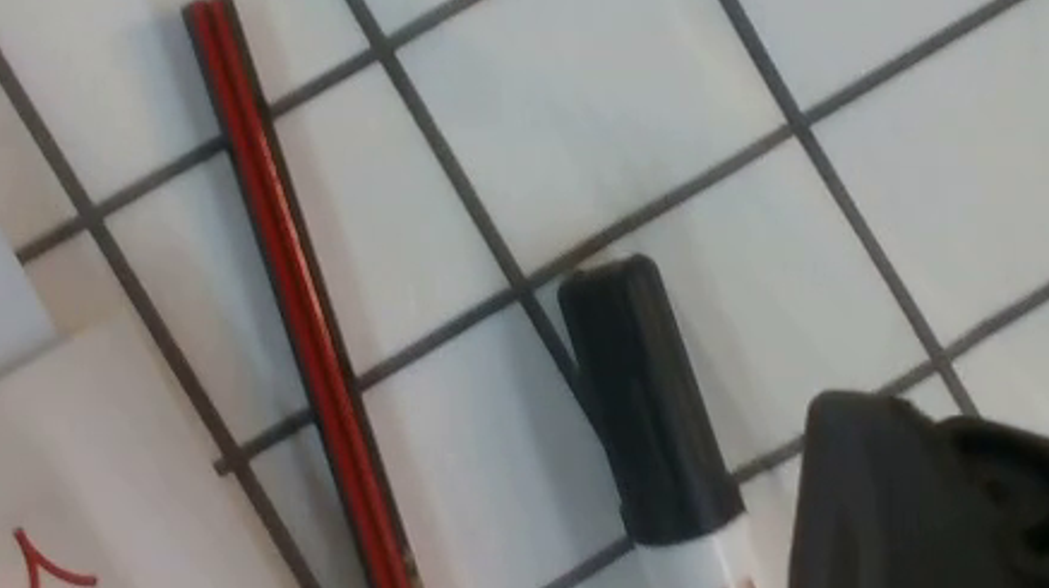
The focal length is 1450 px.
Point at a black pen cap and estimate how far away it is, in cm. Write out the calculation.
Position in the image: (637, 387)
Opposite edges: (594, 269), (692, 537)
Apparent span = √((692 - 594)² + (537 - 269)²) = 285 px
Physical span ≈ 3.8 cm
Depth = focal length × physical span / apparent span = 1450 × 3.8 / 285 = 19.3 cm
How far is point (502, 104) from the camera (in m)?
0.210
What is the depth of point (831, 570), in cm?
10.4
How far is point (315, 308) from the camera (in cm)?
20.1
